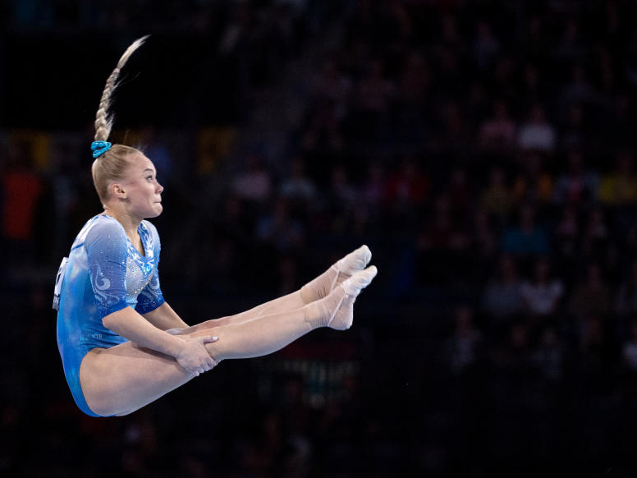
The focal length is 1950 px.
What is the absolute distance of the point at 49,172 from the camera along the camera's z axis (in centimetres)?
2293

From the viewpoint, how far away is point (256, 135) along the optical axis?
2279 centimetres

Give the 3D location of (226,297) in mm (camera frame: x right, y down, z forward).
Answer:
(-851, 546, 18168)

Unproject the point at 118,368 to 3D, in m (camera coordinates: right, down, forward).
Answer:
(-0.98, 0.63, 9.54)

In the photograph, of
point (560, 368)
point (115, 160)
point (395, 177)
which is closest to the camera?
point (115, 160)

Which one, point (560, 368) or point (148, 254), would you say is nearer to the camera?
point (148, 254)

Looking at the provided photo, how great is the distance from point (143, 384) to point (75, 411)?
26.9 feet

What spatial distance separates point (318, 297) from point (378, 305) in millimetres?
7730

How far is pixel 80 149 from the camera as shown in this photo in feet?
76.2

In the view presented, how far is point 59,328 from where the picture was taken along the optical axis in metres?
9.96

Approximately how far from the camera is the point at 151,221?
19.1 m

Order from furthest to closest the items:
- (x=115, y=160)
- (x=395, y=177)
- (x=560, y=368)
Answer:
1. (x=395, y=177)
2. (x=560, y=368)
3. (x=115, y=160)

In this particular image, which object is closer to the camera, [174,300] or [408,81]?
[174,300]

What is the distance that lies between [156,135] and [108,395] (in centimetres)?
1340

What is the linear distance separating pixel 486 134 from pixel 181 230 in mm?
3430

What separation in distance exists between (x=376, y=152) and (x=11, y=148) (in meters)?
4.25

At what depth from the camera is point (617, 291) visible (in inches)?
715

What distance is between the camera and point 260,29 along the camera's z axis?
23448mm

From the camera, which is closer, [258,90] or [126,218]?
[126,218]

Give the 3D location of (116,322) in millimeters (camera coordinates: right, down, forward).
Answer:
(-953, 394, 9254)

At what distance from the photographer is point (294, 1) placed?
24.1m

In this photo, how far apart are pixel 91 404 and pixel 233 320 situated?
865 millimetres

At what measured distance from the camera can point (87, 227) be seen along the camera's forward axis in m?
9.68
